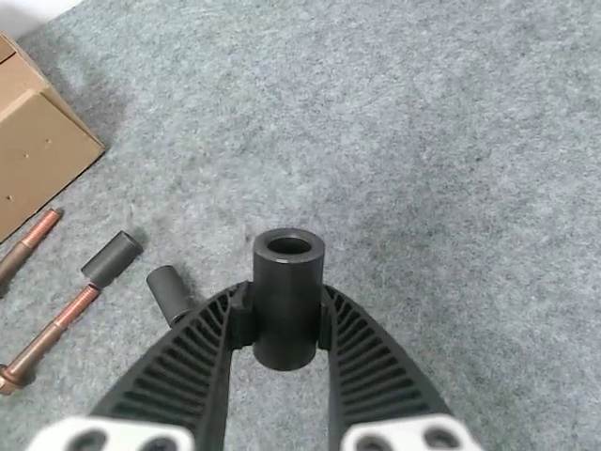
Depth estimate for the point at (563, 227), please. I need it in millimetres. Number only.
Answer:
227
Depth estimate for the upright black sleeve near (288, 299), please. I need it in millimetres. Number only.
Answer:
117
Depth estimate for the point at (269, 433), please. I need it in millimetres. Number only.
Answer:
214
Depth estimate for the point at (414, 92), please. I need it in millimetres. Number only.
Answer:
283
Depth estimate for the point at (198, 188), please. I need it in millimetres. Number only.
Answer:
287
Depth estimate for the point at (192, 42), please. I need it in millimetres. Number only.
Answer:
349
